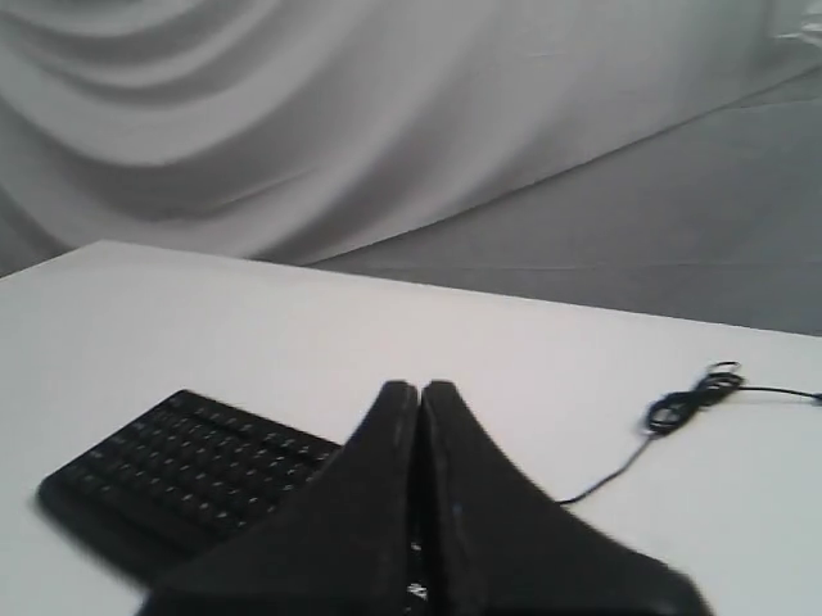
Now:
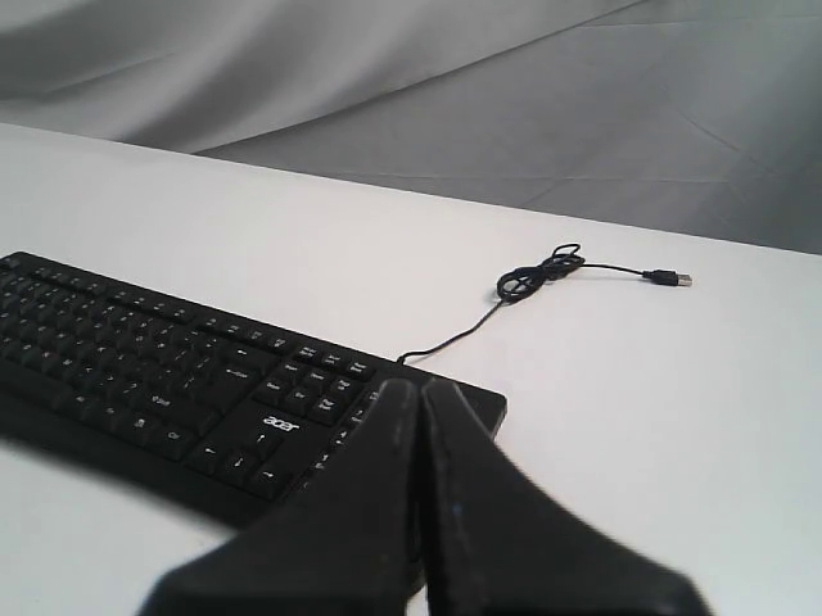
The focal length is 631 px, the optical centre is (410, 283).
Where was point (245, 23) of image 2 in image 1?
[379, 138]
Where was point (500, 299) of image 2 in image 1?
[650, 431]
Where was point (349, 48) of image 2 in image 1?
[477, 150]
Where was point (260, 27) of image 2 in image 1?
[392, 140]
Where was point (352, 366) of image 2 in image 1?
hidden
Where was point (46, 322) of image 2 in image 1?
[206, 465]
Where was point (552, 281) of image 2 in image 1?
[709, 407]
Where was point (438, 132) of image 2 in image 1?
[570, 223]
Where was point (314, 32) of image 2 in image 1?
[442, 140]
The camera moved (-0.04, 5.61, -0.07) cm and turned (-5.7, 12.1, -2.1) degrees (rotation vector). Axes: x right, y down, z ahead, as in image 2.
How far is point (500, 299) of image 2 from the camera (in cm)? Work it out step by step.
Same point in image 1: (650, 431)
Lens distortion: small
Without the rotation = (650, 431) rotated by (5.7, -12.1, 2.1) degrees = (500, 366)
Shift in y = 366 - 299 = 67 px
Pixels from centre = 366 - 283 = 83 px
Depth = (focal length · move down - pixels from centre · move ahead) / shift = (631 · 5.61 - 83 · (-0.07)) / 67 = (3539.91 - (-5.81)) / 67 = 3545.72 / 67 = 52.9 cm
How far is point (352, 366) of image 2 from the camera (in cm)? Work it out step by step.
Same point in image 1: hidden, so can't triangulate
Depth ≈ 41.0 cm
